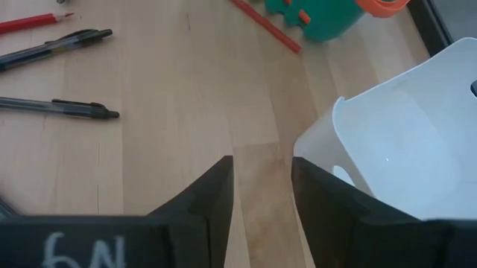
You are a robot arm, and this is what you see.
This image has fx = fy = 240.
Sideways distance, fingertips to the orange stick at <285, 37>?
That's 4.4 cm right.
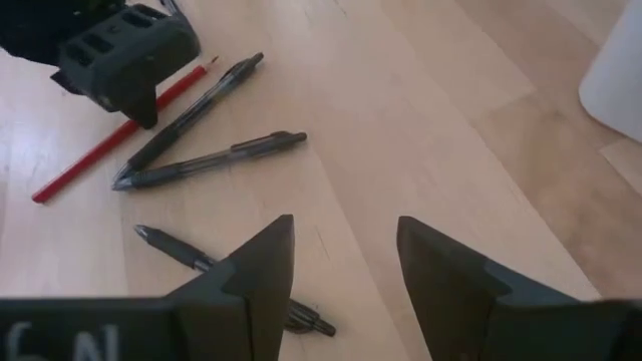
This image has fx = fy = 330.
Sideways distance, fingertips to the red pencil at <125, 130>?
That's 16.2 cm left.
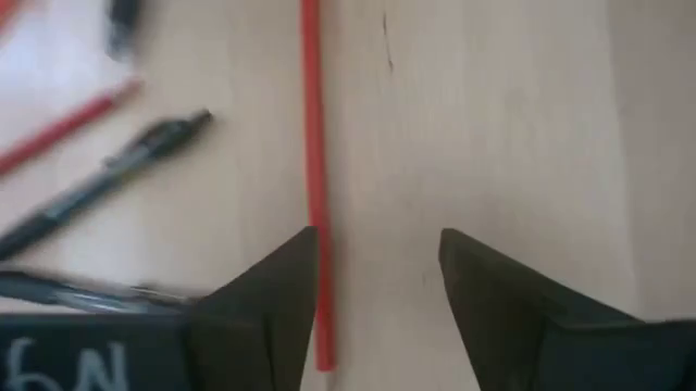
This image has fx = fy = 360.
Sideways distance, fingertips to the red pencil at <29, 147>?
That's 16.2 cm left.
